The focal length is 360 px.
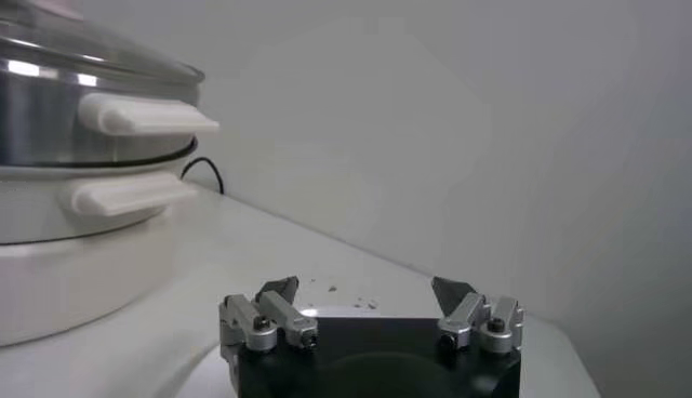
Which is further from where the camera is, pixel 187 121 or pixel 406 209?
pixel 406 209

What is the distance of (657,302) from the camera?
0.492 meters

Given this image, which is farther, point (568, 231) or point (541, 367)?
point (568, 231)

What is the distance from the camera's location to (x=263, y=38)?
0.586 m

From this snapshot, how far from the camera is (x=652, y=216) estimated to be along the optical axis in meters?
0.472

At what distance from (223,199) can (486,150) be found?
1.488 feet

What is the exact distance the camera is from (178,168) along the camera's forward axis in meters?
0.326

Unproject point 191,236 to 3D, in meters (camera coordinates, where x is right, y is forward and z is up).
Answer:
(-0.222, 0.495, -0.050)

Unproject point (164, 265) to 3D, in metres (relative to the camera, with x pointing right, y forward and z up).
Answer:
(-0.194, 0.369, -0.068)

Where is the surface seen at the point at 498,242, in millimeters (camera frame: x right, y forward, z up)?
(228, 540, -65)

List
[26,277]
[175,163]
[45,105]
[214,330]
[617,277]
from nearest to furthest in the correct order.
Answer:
[45,105]
[26,277]
[175,163]
[214,330]
[617,277]

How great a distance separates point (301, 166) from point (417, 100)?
22.2 cm

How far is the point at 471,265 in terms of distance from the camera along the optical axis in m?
0.560

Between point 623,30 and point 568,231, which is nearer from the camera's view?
point 623,30

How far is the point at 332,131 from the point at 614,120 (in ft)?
1.299

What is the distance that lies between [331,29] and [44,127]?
1.409 feet

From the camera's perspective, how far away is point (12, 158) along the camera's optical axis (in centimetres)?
21.4

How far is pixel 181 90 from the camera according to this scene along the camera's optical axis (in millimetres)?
293

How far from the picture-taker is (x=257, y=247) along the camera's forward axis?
0.517m

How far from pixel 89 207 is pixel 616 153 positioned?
23.00 inches

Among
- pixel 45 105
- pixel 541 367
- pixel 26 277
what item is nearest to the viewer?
pixel 45 105

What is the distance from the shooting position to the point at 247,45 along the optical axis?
0.597 m

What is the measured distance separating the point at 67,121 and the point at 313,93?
395mm
